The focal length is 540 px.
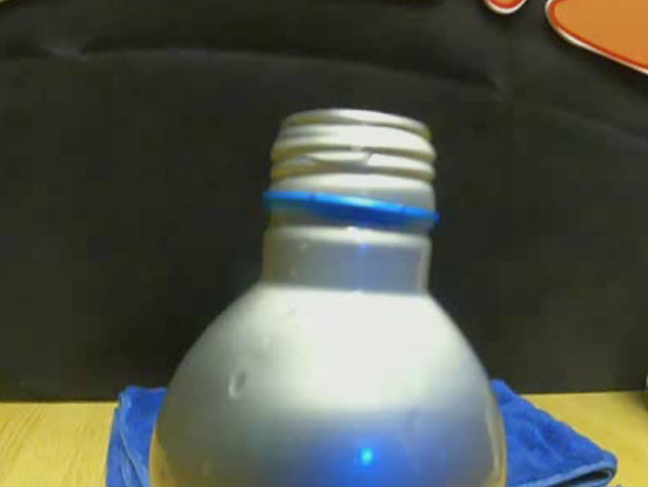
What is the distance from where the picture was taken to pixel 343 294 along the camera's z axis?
0.257 feet

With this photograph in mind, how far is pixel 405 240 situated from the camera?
0.081 metres

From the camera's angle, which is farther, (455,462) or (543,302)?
(543,302)

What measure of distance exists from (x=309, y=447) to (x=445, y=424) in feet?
0.066

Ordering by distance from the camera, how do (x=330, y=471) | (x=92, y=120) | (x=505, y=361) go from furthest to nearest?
(x=505, y=361) → (x=92, y=120) → (x=330, y=471)

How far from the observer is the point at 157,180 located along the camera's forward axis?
0.299 m

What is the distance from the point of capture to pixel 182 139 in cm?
29.5

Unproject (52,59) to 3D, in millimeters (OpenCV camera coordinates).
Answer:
(-149, -133, 267)

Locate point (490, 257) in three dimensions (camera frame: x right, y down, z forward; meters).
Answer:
(0.115, 0.007, 0.359)

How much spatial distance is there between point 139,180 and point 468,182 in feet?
0.663

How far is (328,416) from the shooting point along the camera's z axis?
0.216ft

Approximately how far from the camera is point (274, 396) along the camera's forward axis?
6.8 centimetres

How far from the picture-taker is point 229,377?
0.239ft

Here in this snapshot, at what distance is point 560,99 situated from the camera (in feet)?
1.129

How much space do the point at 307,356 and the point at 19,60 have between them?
296 mm

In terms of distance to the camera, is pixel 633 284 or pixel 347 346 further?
pixel 633 284

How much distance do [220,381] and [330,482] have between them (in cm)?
2.3
